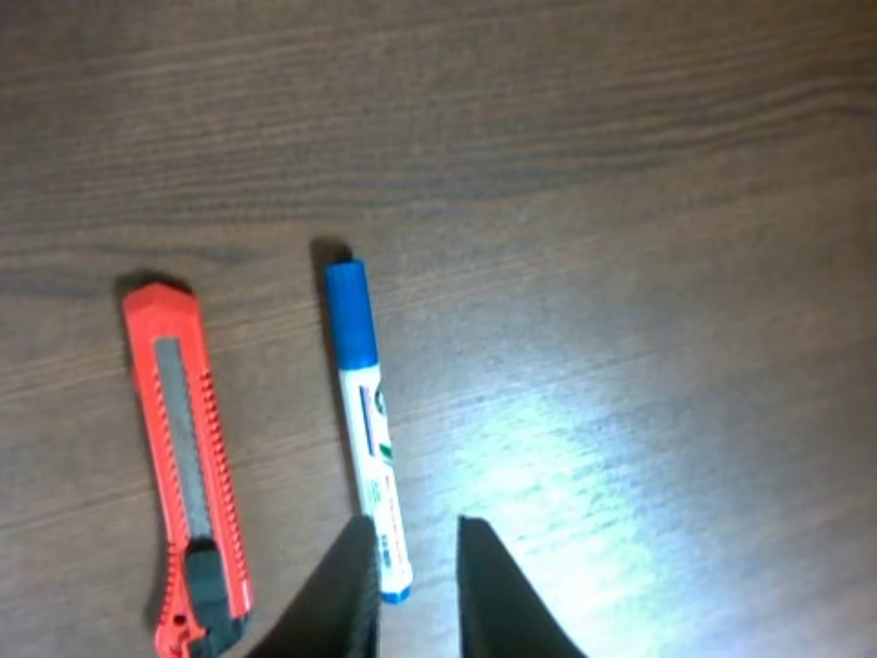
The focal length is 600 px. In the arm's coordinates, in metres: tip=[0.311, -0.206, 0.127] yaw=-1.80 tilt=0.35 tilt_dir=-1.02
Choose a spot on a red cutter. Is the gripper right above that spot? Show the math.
Red cutter: pixel (209, 582)
Where the gripper would land: (334, 360)
Error right in the picture ~ -0.048 m
Error up in the picture ~ -0.083 m
Picture right, in the arm's axes = (cos(yaw), sin(yaw)) = (cos(-1.80), sin(-1.80)) = (-0.227, -0.974)
Picture up, in the arm's axes = (-sin(yaw), cos(yaw)) = (0.974, -0.227)
Move = error right * picture right + error up * picture up = -0.048 * (-0.227, -0.974) + (-0.083) * (0.974, -0.227) = (-0.070, 0.066) m
Goal = tip + move = (0.311, -0.206) + (-0.070, 0.066) = (0.241, -0.140) m
Length of the move = sqrt((-0.070)**2 + 0.066**2) = 0.096 m
Lined up (within 0.02 m)? 0.096 >= 0.02, so no
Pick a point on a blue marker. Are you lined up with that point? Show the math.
Blue marker: pixel (349, 313)
Where the gripper would land: (334, 360)
Error right in the picture ~ 0.005 m
Error up in the picture ~ 0.018 m
Picture right, in the arm's axes = (cos(yaw), sin(yaw)) = (cos(-1.80), sin(-1.80)) = (-0.227, -0.974)
Picture up, in the arm's axes = (-sin(yaw), cos(yaw)) = (0.974, -0.227)
Move = error right * picture right + error up * picture up = 0.005 * (-0.227, -0.974) + 0.018 * (0.974, -0.227) = (0.016, -0.009) m
Goal = tip + move = (0.311, -0.206) + (0.016, -0.009) = (0.327, -0.215) m
Length of the move = sqrt(0.016**2 + (-0.009)**2) = 0.018 m
Lined up (within 0.02 m)? 0.018 < 0.02, so yes
